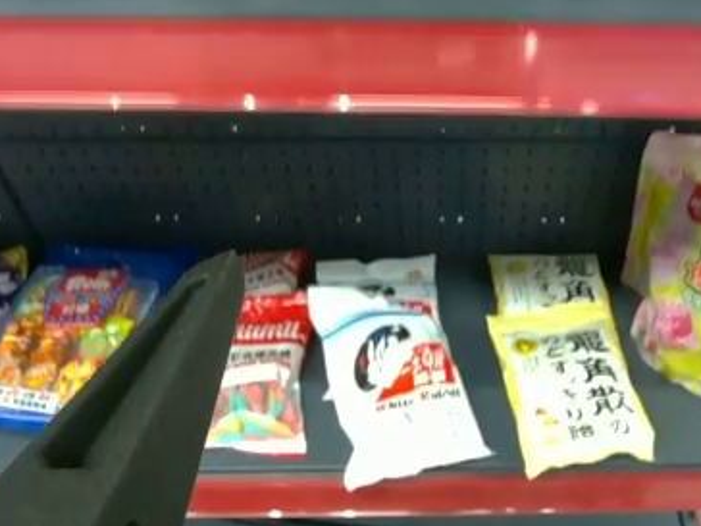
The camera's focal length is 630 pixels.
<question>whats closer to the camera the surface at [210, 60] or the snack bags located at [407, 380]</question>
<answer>The surface at [210, 60], I think.</answer>
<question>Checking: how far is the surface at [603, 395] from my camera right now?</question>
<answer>Approximately 0.504 m.</answer>
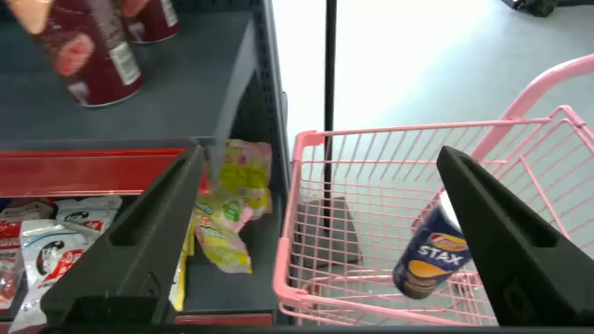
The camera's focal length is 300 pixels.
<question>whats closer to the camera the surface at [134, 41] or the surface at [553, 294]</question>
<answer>The surface at [553, 294], I think.</answer>
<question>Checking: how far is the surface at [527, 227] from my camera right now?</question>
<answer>Approximately 0.083 m.</answer>
